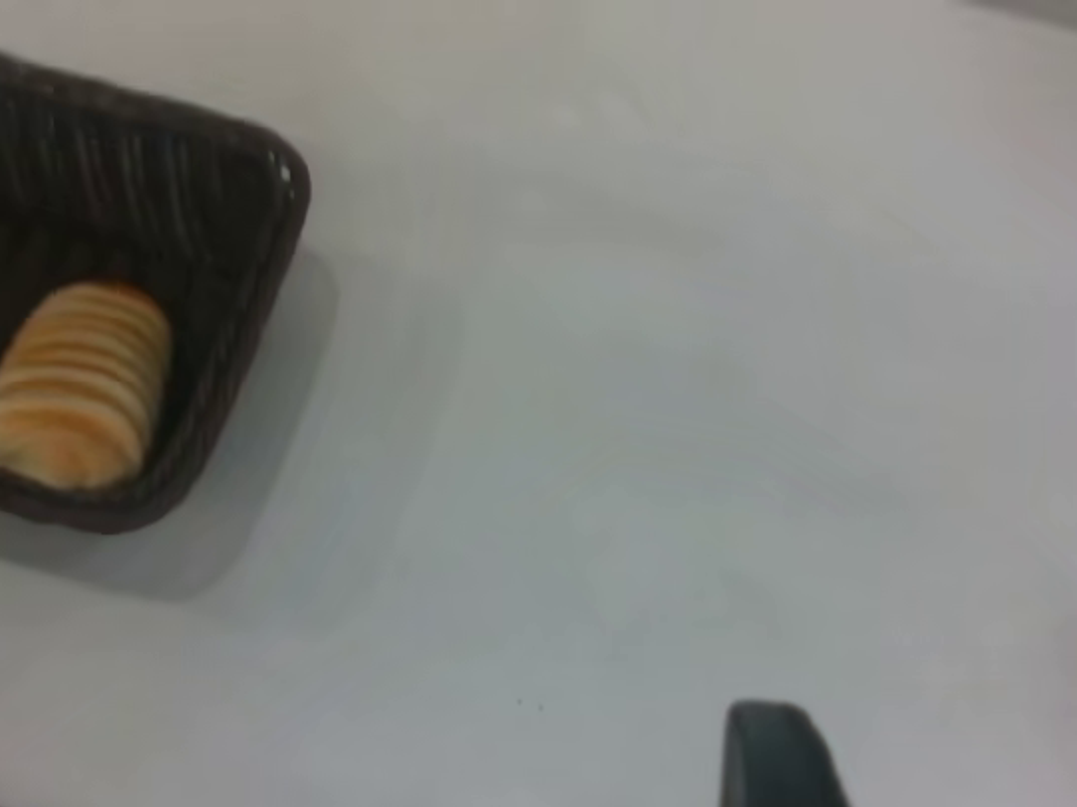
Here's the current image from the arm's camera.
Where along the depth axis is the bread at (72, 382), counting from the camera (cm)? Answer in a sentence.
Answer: In this image, the depth of the bread at (72, 382) is roughly 48.5 cm.
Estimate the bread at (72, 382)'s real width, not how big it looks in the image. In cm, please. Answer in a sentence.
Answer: The width of the bread at (72, 382) is 6.7 cm.
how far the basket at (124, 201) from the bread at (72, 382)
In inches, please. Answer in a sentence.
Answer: The distance from the basket at (124, 201) to the bread at (72, 382) is 5.7 in.
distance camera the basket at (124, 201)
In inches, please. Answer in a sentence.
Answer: In this image, the depth of the basket at (124, 201) is roughly 23.3 in.
